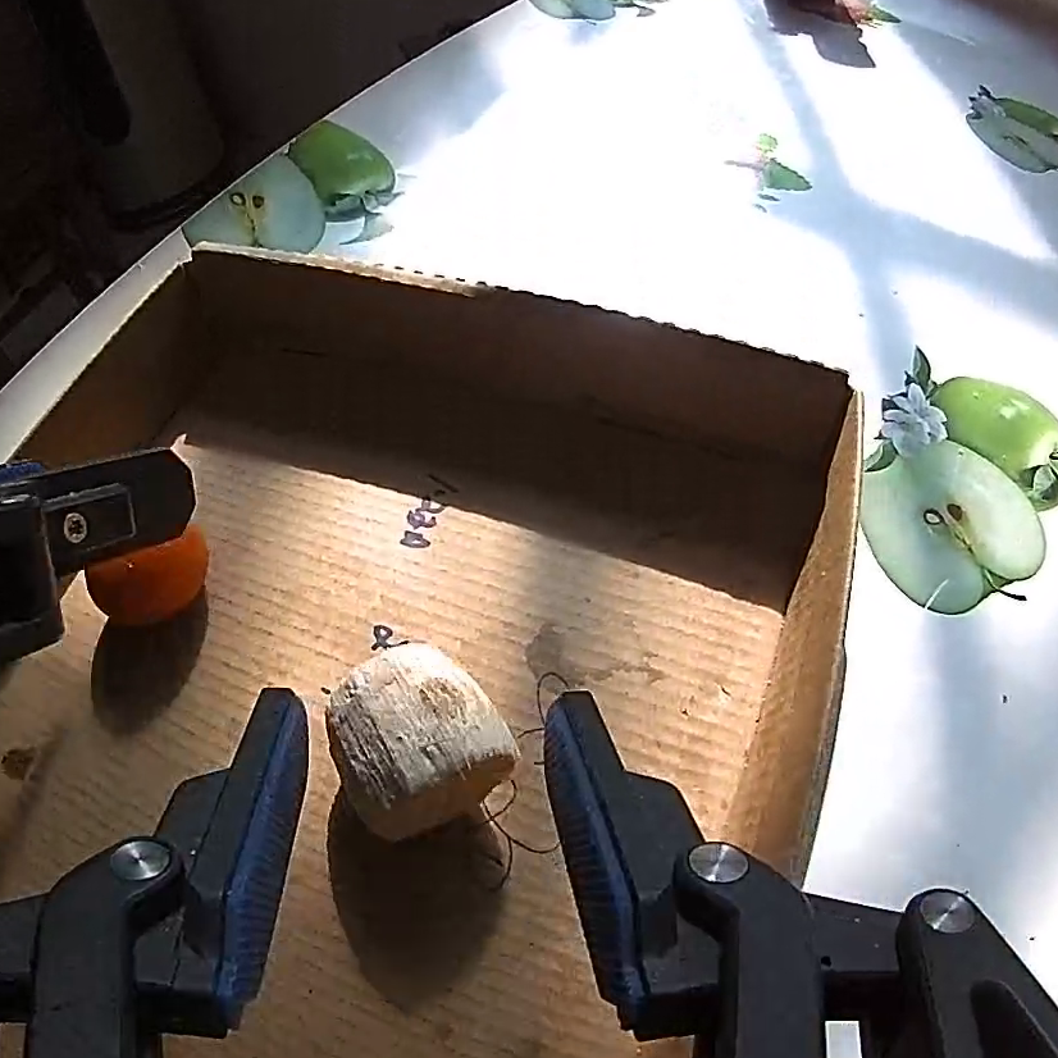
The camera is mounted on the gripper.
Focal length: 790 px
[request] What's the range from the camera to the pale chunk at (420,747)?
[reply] 134 millimeters
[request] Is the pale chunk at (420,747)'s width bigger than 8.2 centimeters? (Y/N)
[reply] N
